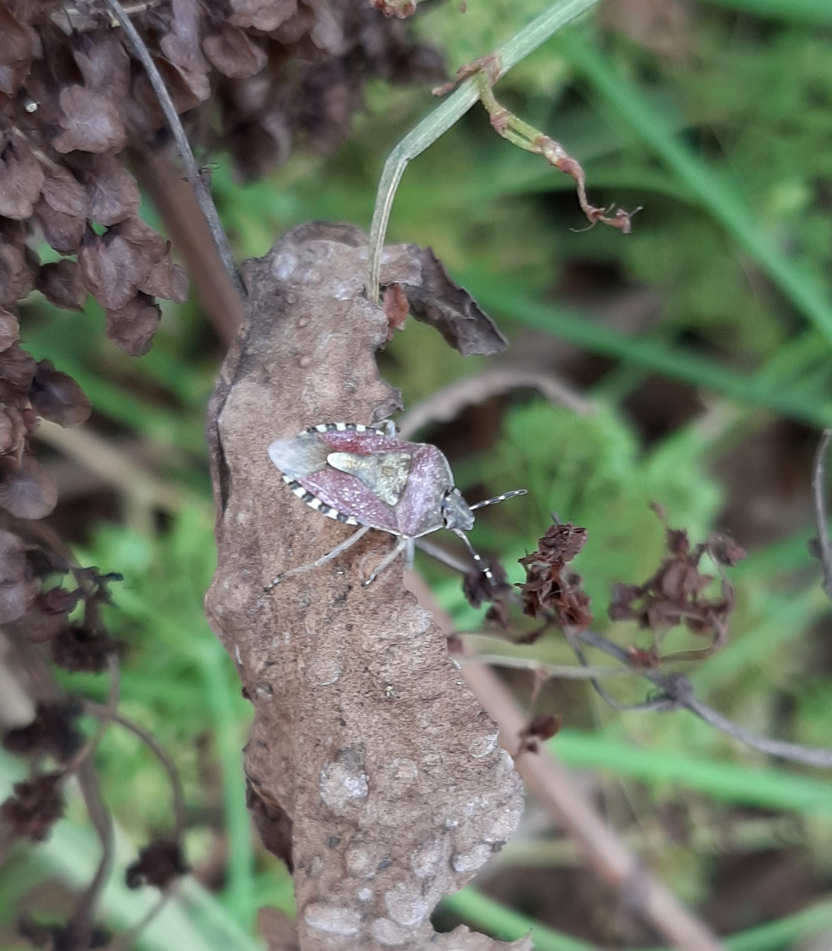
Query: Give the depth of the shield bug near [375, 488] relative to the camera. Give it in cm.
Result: ~8.1 centimeters
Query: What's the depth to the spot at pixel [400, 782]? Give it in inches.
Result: ~2.7 inches
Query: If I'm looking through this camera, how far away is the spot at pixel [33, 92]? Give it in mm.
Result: ~69 millimeters
